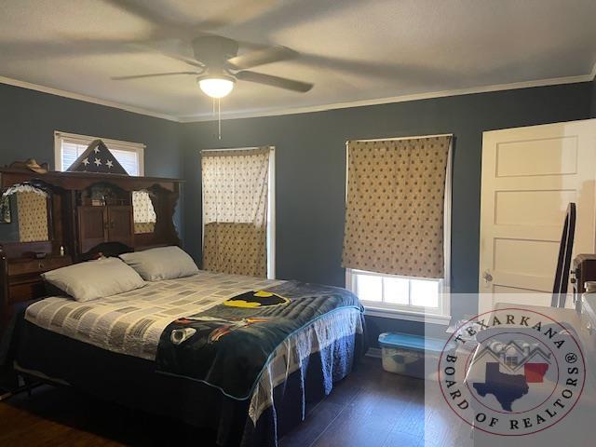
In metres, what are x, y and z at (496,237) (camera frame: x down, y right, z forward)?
(0.11, 1.53, 3.24)

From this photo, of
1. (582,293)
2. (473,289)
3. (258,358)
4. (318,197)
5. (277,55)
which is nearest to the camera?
(582,293)

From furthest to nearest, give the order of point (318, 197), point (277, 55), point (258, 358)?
point (318, 197)
point (277, 55)
point (258, 358)

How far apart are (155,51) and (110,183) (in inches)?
66.1

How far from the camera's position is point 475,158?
11.9ft

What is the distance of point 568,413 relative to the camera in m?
1.06

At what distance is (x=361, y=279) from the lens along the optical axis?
425 cm

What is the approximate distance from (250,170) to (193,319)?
7.68 feet

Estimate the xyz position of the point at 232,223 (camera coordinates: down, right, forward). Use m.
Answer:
(0.01, -0.75, 4.79)

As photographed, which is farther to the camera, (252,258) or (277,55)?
(252,258)

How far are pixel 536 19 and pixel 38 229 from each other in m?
3.78

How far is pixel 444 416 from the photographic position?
115 inches

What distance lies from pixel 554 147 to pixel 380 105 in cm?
158

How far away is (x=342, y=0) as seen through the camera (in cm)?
199

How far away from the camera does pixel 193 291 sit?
3469 millimetres

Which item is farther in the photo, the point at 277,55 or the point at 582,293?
the point at 277,55

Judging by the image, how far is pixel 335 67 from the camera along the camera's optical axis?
118 inches

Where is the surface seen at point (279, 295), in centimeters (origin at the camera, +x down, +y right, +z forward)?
(57, -14, 334)

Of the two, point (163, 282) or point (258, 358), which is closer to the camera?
point (258, 358)

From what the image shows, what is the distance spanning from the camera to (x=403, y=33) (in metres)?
2.37

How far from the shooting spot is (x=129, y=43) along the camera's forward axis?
2559mm

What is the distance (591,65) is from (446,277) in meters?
1.92

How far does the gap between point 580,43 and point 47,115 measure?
4040 millimetres
